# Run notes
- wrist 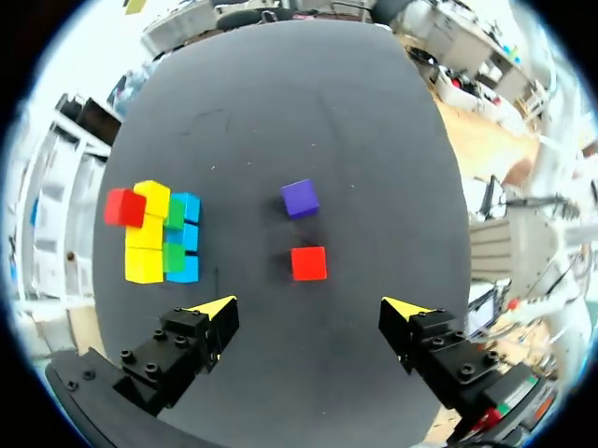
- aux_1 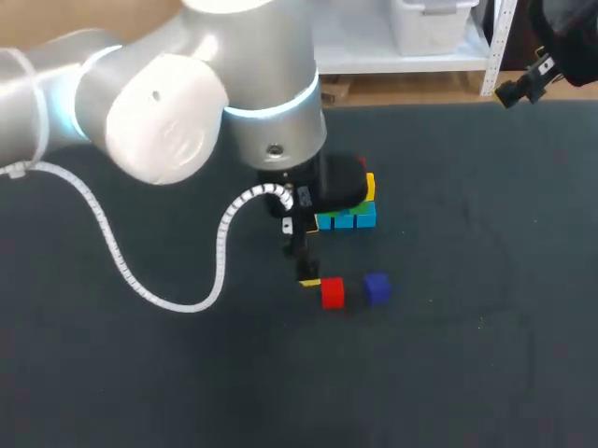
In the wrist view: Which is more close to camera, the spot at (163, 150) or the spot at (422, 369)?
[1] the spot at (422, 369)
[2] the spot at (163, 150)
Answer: [1] the spot at (422, 369)
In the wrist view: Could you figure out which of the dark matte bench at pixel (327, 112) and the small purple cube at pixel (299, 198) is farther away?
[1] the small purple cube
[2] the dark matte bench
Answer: [2] the dark matte bench
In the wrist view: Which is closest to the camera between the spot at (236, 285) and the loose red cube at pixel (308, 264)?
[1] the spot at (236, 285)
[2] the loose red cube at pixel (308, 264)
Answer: [2] the loose red cube at pixel (308, 264)
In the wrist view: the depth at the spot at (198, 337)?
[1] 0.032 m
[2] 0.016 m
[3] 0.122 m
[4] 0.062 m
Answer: [4] 0.062 m
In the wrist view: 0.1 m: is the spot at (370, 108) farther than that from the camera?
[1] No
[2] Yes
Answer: [2] Yes
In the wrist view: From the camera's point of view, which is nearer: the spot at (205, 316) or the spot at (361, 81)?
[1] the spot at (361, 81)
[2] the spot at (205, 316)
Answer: [2] the spot at (205, 316)
